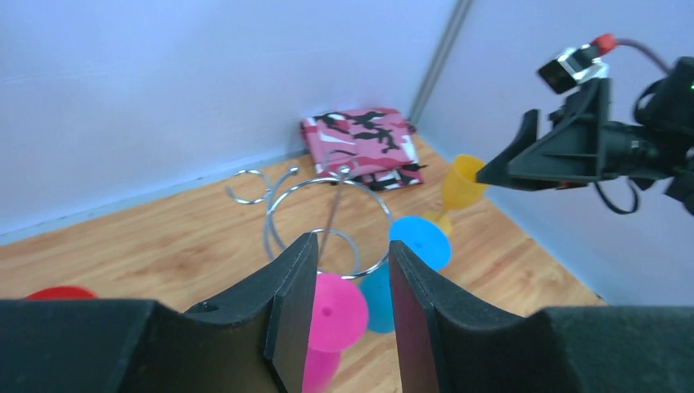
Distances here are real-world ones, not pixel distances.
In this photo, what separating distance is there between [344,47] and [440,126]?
0.404m

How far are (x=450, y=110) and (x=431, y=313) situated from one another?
3.144ft

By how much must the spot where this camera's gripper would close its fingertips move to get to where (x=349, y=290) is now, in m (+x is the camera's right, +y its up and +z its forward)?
(-0.003, -0.068, 0.192)

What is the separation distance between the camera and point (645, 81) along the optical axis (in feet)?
2.048

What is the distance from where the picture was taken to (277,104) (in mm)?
711

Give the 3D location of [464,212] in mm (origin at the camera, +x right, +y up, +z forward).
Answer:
(259, -29, 823)

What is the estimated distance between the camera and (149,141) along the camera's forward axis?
1.939 ft

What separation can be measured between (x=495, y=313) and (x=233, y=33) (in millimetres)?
601

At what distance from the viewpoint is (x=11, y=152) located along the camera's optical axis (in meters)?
0.475

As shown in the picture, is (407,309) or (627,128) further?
(627,128)

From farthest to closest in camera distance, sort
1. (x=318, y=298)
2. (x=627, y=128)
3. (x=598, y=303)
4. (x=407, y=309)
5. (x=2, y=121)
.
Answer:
(x=598, y=303) → (x=2, y=121) → (x=627, y=128) → (x=318, y=298) → (x=407, y=309)

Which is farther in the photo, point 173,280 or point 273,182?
point 273,182

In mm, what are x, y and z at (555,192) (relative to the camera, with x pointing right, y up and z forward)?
(469, 17, 814)

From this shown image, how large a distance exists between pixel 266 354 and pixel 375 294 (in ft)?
1.334

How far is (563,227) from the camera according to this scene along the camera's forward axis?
0.825m

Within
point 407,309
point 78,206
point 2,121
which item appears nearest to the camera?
point 407,309

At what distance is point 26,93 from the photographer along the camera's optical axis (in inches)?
17.36

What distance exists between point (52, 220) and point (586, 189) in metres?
1.017

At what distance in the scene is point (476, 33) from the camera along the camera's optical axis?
0.831 m

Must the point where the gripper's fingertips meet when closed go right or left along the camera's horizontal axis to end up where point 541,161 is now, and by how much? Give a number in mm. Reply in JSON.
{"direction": "right", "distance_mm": 182}

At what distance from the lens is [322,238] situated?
65.8cm

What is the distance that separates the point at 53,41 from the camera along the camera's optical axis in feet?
1.387

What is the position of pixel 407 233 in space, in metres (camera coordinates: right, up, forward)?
(0.062, -0.039, 0.407)

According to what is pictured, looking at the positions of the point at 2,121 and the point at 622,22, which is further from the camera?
the point at 622,22

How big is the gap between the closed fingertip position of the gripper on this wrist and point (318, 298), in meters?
0.196

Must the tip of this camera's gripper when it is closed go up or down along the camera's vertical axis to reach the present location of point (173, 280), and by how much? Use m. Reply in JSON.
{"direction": "down", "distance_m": 0.107}

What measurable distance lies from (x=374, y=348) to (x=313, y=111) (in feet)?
1.665
